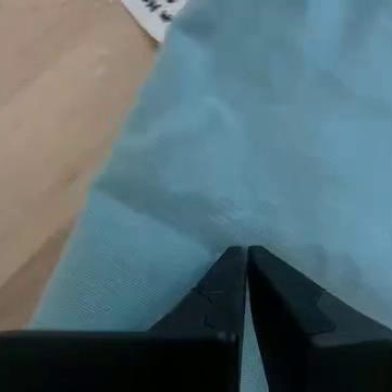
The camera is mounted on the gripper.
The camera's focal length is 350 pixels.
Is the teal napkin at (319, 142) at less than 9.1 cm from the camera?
No.
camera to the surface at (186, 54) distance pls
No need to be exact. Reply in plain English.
The depth of the surface at (186, 54) is 13 cm.
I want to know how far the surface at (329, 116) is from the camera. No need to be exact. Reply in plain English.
Judging by eye, the surface at (329, 116) is 13 cm from the camera.
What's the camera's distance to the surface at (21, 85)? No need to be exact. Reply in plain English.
The distance from the camera to the surface at (21, 85) is 12 cm.
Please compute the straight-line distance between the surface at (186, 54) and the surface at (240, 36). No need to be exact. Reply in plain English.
The distance from the surface at (186, 54) to the surface at (240, 36) is 2 cm.
